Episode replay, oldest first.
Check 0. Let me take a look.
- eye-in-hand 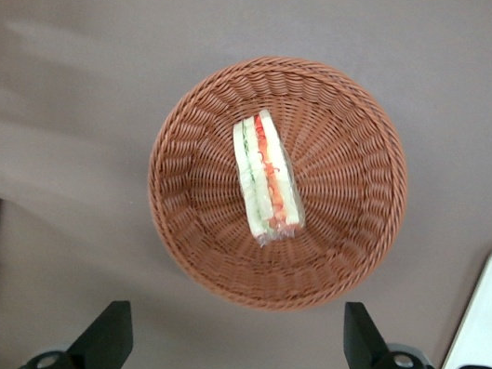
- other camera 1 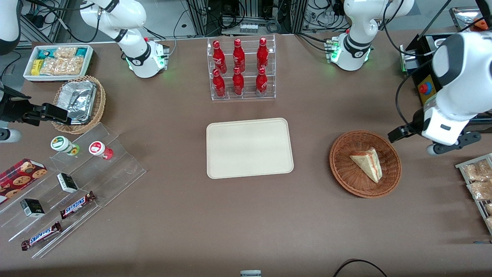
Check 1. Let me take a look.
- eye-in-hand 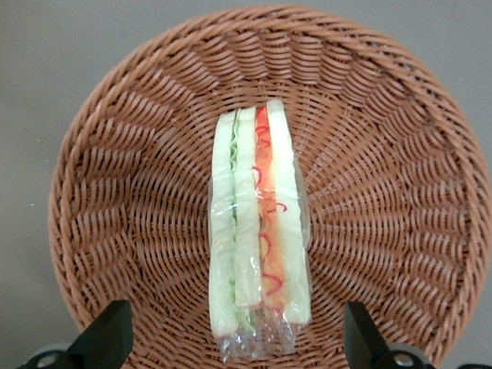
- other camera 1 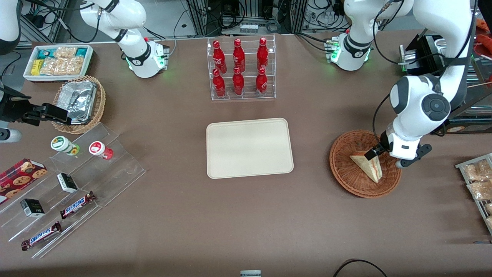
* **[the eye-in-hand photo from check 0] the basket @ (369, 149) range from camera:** 16.3 inches
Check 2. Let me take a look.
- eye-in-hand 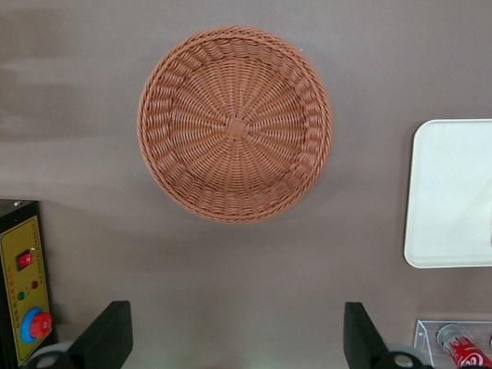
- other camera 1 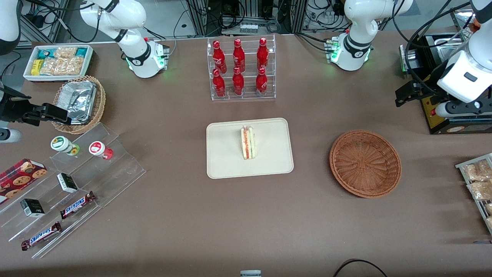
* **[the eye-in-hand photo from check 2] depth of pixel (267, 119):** 22.8 inches
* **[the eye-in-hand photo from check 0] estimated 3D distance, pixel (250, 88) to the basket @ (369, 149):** 6.1 inches
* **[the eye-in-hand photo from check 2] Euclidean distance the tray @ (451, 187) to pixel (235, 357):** 20.3 inches
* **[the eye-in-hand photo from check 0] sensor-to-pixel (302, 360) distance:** 19.8 inches
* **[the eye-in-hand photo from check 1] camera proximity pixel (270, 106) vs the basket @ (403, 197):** pixel (270, 106)
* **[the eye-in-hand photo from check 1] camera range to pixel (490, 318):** 11.4 inches
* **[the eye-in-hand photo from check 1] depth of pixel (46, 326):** 12.5 inches
